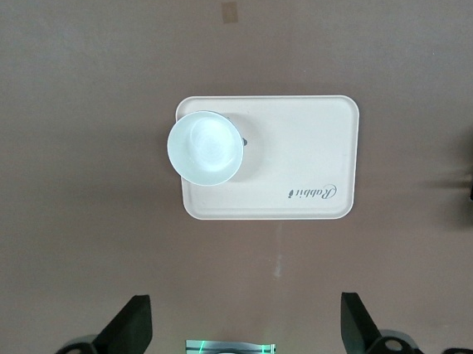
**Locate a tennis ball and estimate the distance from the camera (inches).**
can't see any tennis ball

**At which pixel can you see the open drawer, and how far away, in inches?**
no open drawer in this image

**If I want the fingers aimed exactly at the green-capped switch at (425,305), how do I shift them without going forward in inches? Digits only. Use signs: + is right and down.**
no green-capped switch visible

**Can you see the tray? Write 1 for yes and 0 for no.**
1

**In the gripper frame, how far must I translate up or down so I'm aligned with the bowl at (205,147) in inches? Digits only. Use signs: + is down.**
-3.2

